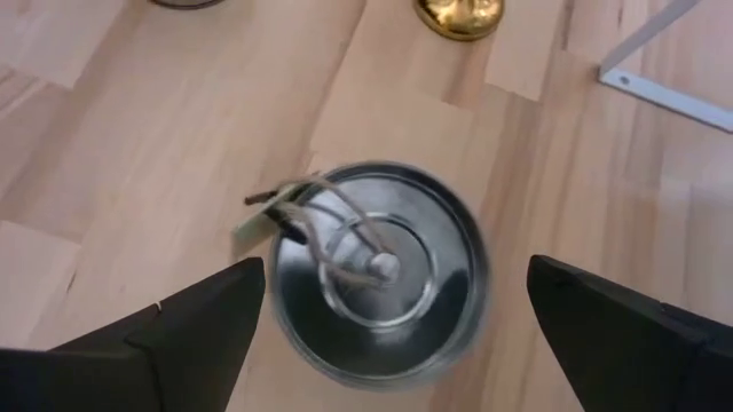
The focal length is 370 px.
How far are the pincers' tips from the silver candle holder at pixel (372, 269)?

My estimate: 19 millimeters.

